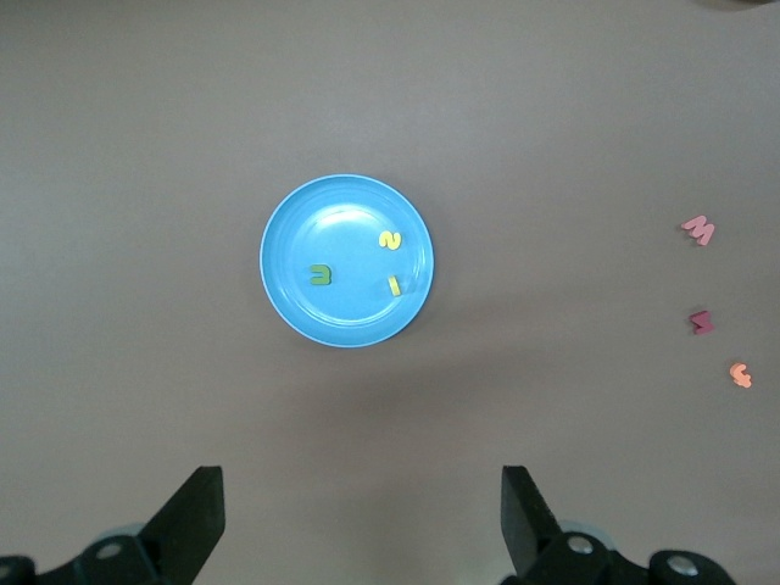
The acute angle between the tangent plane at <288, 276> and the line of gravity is 67°.
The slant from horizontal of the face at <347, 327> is 32°.
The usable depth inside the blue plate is 0.8 in.
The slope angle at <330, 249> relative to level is 1°.
